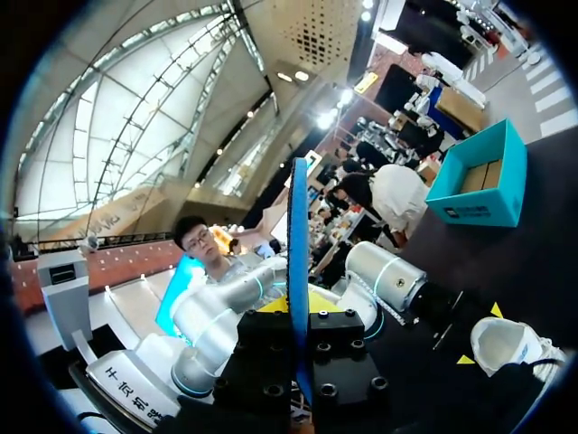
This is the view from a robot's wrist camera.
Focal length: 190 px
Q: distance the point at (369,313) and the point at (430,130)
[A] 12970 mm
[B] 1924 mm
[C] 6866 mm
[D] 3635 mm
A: [D] 3635 mm
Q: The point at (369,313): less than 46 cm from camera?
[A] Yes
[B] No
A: [A] Yes
